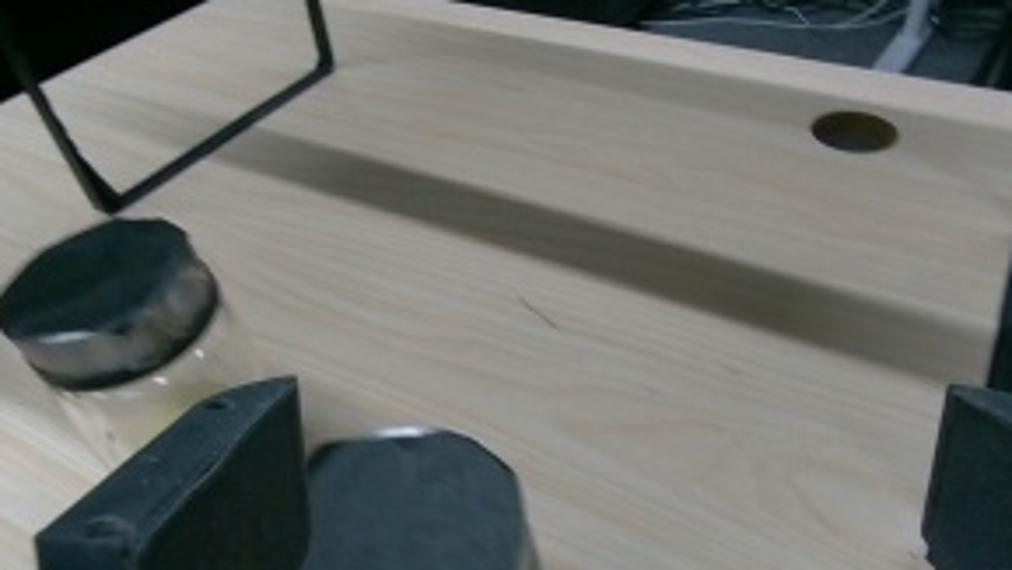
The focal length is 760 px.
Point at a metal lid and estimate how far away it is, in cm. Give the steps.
Pixel: (110, 302)
Endpoints: (25, 359), (191, 249)
Size in pixels = √((191 − 25)² + (359 − 249)²) = 199 px
Actual size ≈ 5.2 cm
Depth = focal length × actual size / size in pixels = 760 × 5.2 / 199 = 19.9 cm
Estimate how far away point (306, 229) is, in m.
0.409
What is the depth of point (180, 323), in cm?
21.2
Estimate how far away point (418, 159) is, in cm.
45.1
